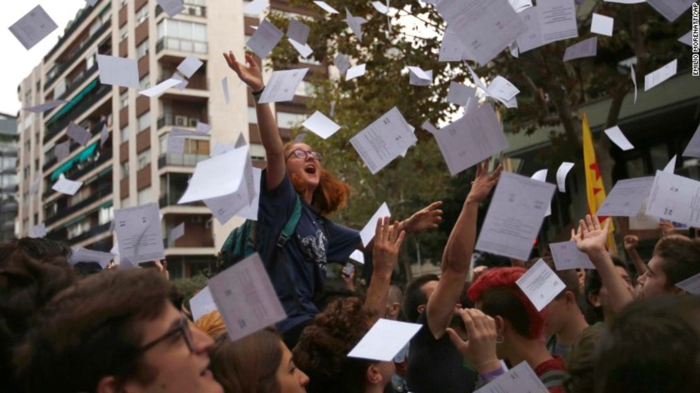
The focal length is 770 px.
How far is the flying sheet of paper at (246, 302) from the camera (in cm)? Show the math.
Edges: (230, 266), (259, 330)
Physical size ~ 16.3 cm
Size in the image = sqrt((259 - 230)**2 + (330 - 266)**2) = 70 px
Depth = focal length * physical size / size in the image = 770 * 16.3 / 70 = 179.3 cm
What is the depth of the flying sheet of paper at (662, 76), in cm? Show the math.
Edges: (644, 84), (677, 66)
Physical size ~ 19.7 cm
Size in the image = sqrt((677 - 644)**2 + (84 - 66)**2) = 38 px
Depth = focal length * physical size / size in the image = 770 * 19.7 / 38 = 399.2 cm
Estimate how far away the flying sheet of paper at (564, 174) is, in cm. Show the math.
Edges: (569, 161), (559, 191)
Physical size ~ 13.8 cm
Size in the image = sqrt((569 - 559)**2 + (191 - 161)**2) = 32 px
Depth = focal length * physical size / size in the image = 770 * 13.8 / 32 = 332.1 cm
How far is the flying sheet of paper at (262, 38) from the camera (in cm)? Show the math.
Edges: (275, 25), (253, 53)
Physical size ~ 16.7 cm
Size in the image = sqrt((275 - 253)**2 + (53 - 25)**2) = 36 px
Depth = focal length * physical size / size in the image = 770 * 16.7 / 36 = 357.2 cm
